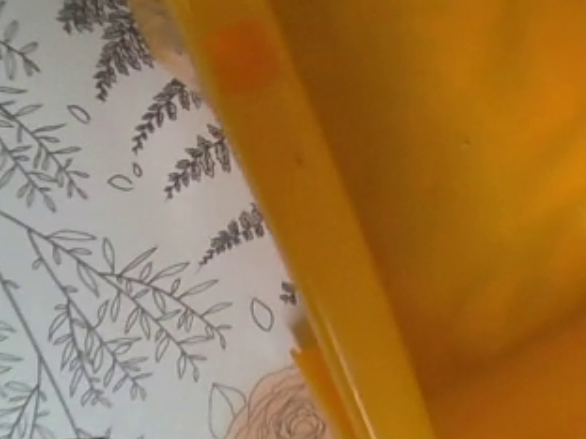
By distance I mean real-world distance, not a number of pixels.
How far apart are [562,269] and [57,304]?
0.130m

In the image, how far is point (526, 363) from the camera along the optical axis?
0.196m

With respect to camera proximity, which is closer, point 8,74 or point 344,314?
point 344,314

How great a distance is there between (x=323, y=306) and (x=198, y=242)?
0.077 meters

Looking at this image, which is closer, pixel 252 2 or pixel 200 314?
pixel 252 2

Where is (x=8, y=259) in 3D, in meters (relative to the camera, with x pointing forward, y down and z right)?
(0.158, 0.008, -0.060)

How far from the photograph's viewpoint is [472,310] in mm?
191

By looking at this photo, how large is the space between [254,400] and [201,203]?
0.175 feet

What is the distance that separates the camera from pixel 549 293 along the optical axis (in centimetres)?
19.8

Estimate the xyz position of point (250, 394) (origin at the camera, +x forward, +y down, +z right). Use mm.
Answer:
(184, 44, -10)

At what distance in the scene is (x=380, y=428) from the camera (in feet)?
0.340

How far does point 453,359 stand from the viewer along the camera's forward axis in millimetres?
194

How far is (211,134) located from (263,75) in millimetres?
82

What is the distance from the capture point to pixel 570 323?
0.201 m

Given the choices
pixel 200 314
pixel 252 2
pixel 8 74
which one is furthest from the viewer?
pixel 200 314

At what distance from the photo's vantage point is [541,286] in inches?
7.72

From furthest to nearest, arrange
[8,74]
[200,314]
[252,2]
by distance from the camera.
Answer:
[200,314] → [8,74] → [252,2]

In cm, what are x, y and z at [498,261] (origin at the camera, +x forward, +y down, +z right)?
(19.0, 1.1, 5.4)

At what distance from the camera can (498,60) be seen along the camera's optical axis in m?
0.174

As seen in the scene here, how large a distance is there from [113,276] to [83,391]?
0.029 m

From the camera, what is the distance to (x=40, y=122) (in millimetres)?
152
